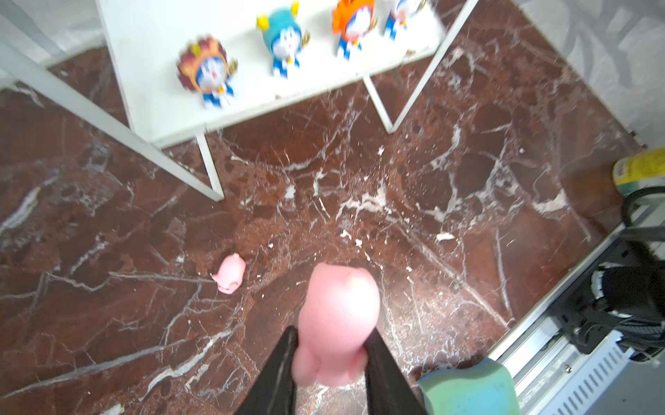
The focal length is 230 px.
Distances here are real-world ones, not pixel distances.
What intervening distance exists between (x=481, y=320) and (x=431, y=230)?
13.6 cm

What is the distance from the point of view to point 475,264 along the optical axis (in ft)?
1.153

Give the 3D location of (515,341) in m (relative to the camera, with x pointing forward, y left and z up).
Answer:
(0.333, -0.263, -0.181)

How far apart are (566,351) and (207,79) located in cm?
53.3

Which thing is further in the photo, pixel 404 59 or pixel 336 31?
pixel 404 59

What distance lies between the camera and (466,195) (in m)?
0.372

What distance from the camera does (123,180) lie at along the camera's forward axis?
33.9 centimetres

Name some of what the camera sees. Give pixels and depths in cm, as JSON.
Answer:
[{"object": "loose pig", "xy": [230, 273], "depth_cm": 30.1}, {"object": "pink pig", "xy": [338, 305], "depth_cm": 7.8}, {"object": "counter", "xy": [449, 201], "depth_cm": 36.8}]

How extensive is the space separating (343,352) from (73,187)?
455mm

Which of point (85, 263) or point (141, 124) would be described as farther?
point (85, 263)

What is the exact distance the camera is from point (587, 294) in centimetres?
34.1

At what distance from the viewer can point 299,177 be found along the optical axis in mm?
359

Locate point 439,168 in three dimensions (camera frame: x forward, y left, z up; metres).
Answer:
(0.378, -0.175, 0.057)

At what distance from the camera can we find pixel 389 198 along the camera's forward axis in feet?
1.189

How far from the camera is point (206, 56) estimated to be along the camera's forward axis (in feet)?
0.512

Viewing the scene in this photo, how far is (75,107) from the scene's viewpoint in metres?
0.131

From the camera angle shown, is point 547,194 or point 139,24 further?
point 547,194

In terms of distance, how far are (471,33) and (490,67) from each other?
7.3 centimetres
